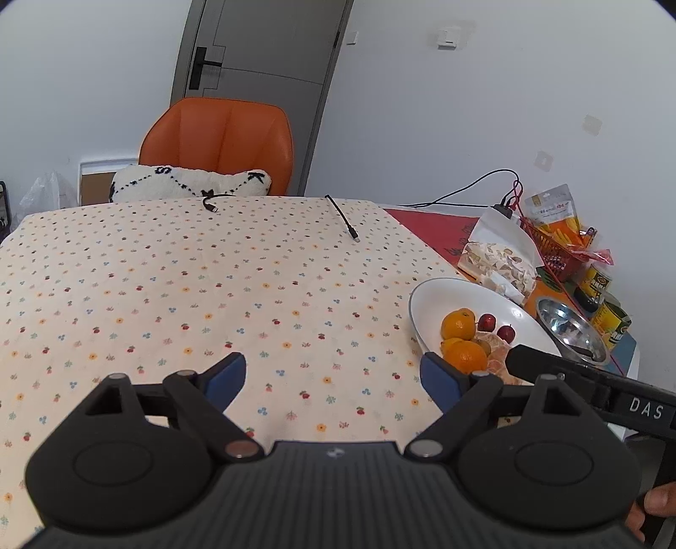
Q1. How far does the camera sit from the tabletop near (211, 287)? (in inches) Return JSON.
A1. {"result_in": 12.4}

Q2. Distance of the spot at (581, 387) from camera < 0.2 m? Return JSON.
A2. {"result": true}

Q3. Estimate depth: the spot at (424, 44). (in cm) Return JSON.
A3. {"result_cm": 99.6}

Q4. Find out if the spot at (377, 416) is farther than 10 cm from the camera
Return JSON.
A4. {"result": true}

